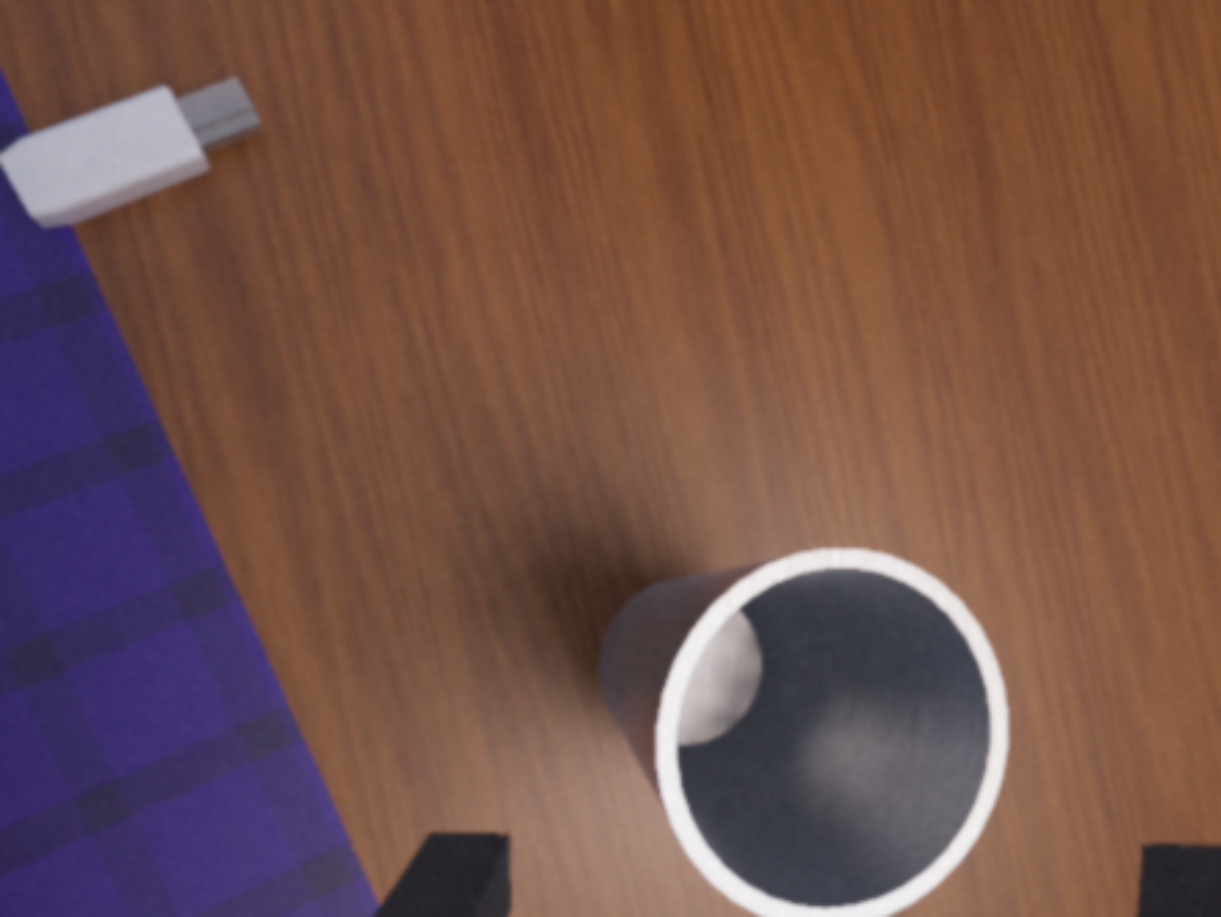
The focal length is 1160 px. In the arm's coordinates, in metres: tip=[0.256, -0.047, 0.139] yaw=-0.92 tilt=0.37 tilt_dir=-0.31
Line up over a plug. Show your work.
Plug: pixel (127, 151)
Going straight down, the gripper lands at: (667, 751)
Gap right in the picture ≈ -0.106 m
Gap up in the picture ≈ 0.123 m
Picture right, in the arm's axes = (cos(yaw), sin(yaw)) = (cos(-0.92), sin(-0.92)) = (0.606, -0.796)
Picture up, in the arm's axes = (-sin(yaw), cos(yaw)) = (0.796, 0.606)
Move = gap right * picture right + gap up * picture up = -0.106 * (0.606, -0.796) + 0.123 * (0.796, 0.606) = (0.034, 0.159) m
Target = tip + move = (0.256, -0.047) + (0.034, 0.159) = (0.290, 0.112) m
Length of the move = sqrt(0.034^2 + 0.159^2) = 0.163 m
Lined up before moving (within 0.02 m)? 0.163 >= 0.02, so no
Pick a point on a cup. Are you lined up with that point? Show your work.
Cup: pixel (811, 729)
Going straight down, the gripper lands at: (667, 751)
Gap right in the picture ≈ 0.050 m
Gap up in the picture ≈ -0.008 m
Picture right, in the arm's axes = (cos(yaw), sin(yaw)) = (cos(-0.92), sin(-0.92)) = (0.606, -0.796)
Picture up, in the arm's axes = (-sin(yaw), cos(yaw)) = (0.796, 0.606)
Move = gap right * picture right + gap up * picture up = 0.050 * (0.606, -0.796) + (-0.008) * (0.796, 0.606) = (0.024, -0.045) m
Target = tip + move = (0.256, -0.047) + (0.024, -0.045) = (0.280, -0.092) m
Length of the move = sqrt(0.024^2 + (-0.045)^2) = 0.051 m
Lined up (within 0.02 m)? 0.051 >= 0.02, so no
